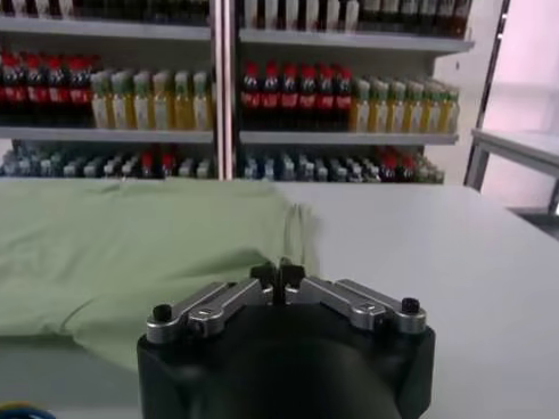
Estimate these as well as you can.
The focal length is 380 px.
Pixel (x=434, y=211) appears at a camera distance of 0.62 m.
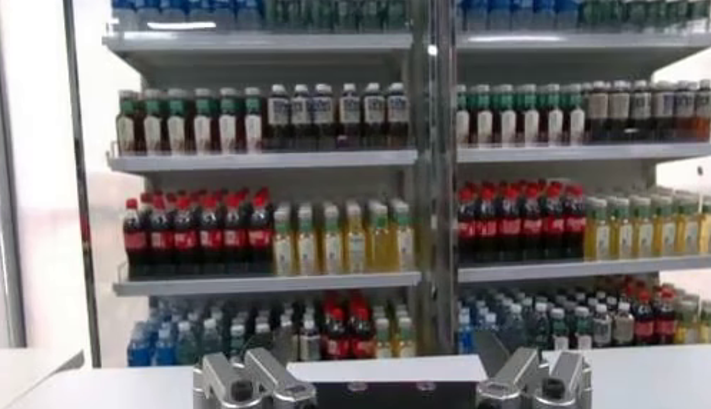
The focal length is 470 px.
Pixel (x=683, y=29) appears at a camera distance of 1.56 m.
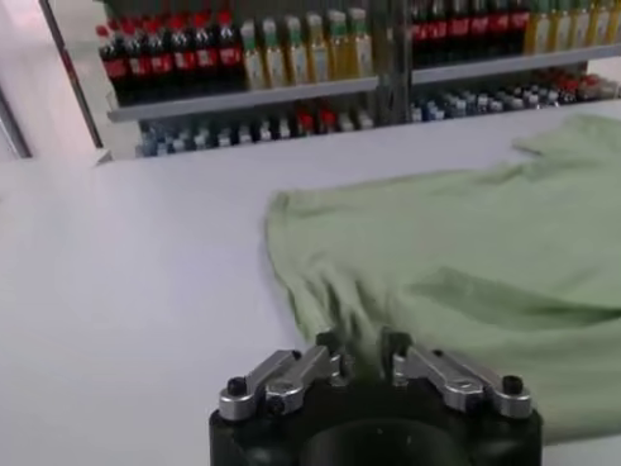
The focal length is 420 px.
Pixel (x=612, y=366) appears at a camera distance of 0.23 m.
